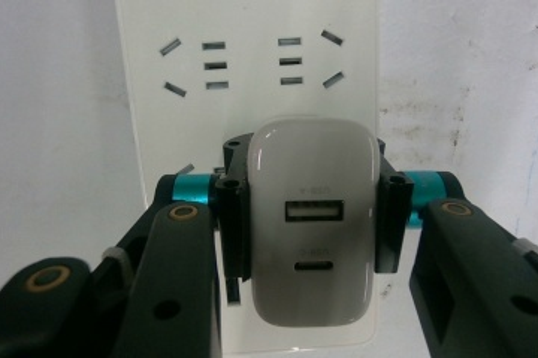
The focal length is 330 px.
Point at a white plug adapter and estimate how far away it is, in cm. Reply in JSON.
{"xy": [313, 155], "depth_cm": 8.6}
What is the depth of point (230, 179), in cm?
8.7
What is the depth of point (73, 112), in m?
0.137
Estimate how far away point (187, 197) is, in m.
0.090
